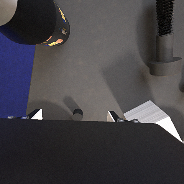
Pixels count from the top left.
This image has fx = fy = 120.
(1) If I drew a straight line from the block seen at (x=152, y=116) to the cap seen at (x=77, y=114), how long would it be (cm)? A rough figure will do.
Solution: 12 centimetres.
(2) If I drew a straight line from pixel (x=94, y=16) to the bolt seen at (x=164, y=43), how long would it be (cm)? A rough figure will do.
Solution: 10 centimetres.
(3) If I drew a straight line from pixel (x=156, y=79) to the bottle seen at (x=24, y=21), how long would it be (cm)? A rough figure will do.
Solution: 21 centimetres.
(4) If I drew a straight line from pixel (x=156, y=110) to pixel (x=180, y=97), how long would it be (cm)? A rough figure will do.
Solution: 7 centimetres.
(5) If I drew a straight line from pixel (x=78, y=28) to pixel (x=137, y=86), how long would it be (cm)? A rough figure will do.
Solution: 14 centimetres.
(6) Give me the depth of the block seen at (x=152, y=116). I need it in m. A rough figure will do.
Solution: 0.19 metres.
